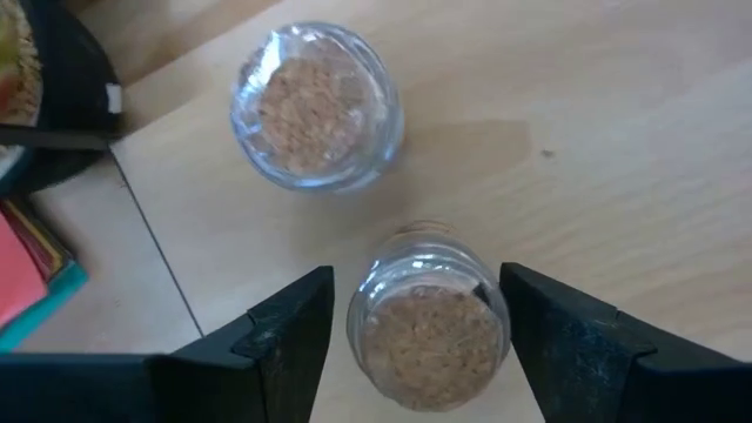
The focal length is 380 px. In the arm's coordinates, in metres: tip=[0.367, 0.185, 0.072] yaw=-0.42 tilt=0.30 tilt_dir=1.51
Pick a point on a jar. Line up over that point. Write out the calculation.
Jar: pixel (427, 313)
Where the gripper would land: (413, 280)
Error right in the image ≈ 0.004 m
Error up in the image ≈ 0.001 m
Image right, in the arm's axes = (cos(yaw), sin(yaw)) = (cos(-0.42), sin(-0.42)) = (0.913, -0.408)
Image up, in the arm's axes = (-sin(yaw), cos(yaw)) = (0.408, 0.913)
Move = error right · image right + error up · image up = 0.004 · (0.913, -0.408) + 0.001 · (0.408, 0.913) = (0.004, -0.001) m
Goal = tip + move = (0.367, 0.185) + (0.004, -0.001) = (0.371, 0.184) m
Length of the move = √(0.004² + (-0.001)²) = 0.004 m
Lined up before moving (within 0.02 m)? 0.004 < 0.02, so yes
